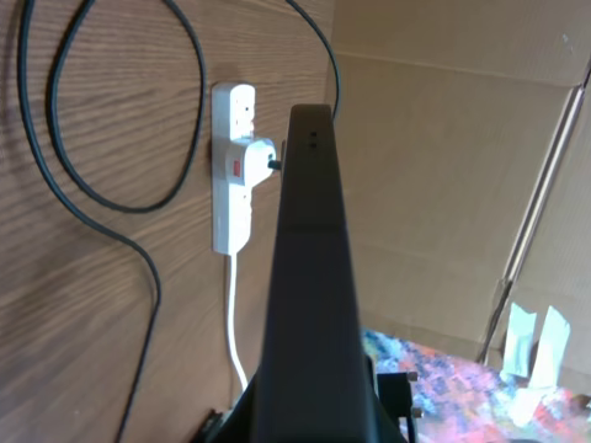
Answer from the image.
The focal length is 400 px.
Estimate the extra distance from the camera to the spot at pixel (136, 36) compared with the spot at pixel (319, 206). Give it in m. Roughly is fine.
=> ~0.22 meters.
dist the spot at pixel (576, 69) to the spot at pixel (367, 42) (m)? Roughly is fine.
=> ~0.36 meters.
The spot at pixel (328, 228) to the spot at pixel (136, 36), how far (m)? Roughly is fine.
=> ~0.30 meters.
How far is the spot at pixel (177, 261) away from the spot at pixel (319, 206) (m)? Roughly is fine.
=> ~0.38 meters.
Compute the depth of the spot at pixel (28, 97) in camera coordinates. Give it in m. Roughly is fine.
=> ~0.25 meters.
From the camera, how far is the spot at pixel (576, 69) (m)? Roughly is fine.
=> ~0.63 meters.
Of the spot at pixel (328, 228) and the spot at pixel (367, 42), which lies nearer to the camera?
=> The spot at pixel (328, 228).
